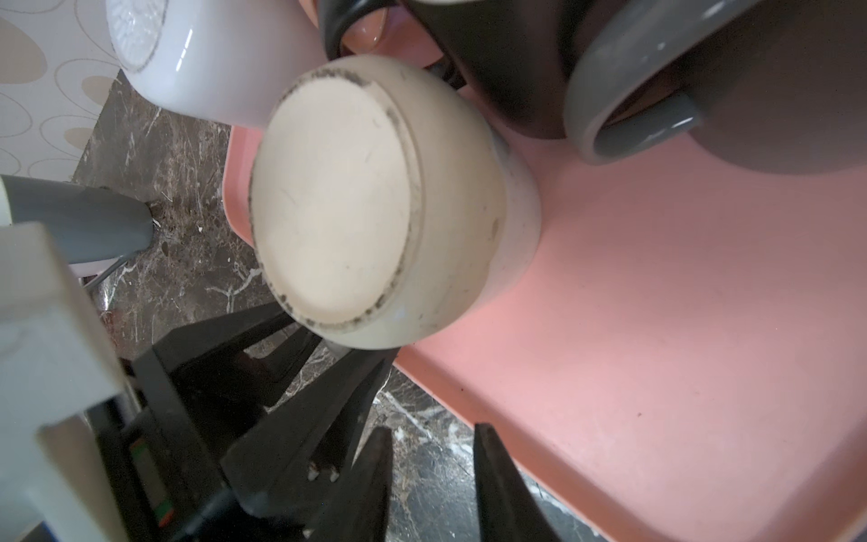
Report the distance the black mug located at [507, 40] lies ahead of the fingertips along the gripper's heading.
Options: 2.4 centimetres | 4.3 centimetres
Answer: 2.4 centimetres
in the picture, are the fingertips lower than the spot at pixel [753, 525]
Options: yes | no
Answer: no
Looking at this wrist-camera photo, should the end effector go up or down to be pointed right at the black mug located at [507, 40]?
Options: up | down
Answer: up
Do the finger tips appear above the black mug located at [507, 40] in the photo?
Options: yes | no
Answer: no
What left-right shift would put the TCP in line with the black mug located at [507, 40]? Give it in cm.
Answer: 1.9 centimetres right
